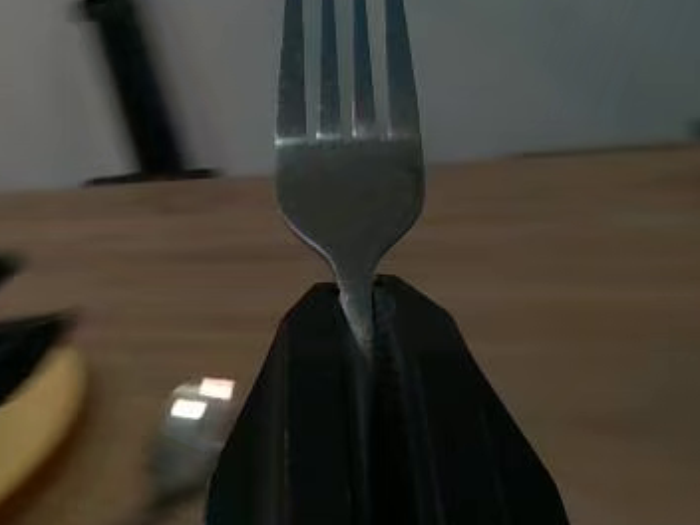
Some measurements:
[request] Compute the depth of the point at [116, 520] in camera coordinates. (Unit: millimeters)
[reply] 341 millimeters.
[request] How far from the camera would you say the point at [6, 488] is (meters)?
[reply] 0.352 meters.
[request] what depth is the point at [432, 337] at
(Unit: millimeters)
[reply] 87 millimeters.
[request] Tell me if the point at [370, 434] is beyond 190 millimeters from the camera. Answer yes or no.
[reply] No.
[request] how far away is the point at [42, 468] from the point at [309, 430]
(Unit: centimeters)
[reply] 35.0 centimeters.
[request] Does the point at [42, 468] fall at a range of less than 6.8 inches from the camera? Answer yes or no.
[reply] No.
